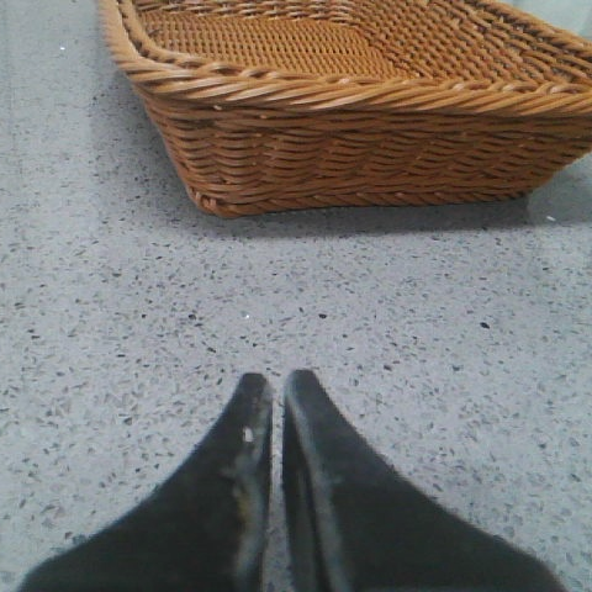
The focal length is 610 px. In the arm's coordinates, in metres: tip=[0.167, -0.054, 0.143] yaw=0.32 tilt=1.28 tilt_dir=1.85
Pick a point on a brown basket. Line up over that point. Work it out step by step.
Brown basket: pixel (285, 104)
Where the gripper would land: (247, 546)
Error right in the picture: about -0.001 m
Error up in the picture: about 0.116 m
Picture right, in the arm's axes = (cos(yaw), sin(yaw)) = (cos(0.32), sin(0.32)) = (0.949, 0.315)
Picture up, in the arm's axes = (-sin(yaw), cos(yaw)) = (-0.315, 0.949)
Move = error right * picture right + error up * picture up = -0.001 * (0.949, 0.315) + 0.116 * (-0.315, 0.949) = (-0.037, 0.110) m
Goal = tip + move = (0.167, -0.054) + (-0.037, 0.110) = (0.130, 0.056) m
Length of the move = sqrt((-0.037)^2 + 0.110^2) = 0.116 m
Lined up before the move (within 0.02 m)? 0.116 >= 0.02, so no
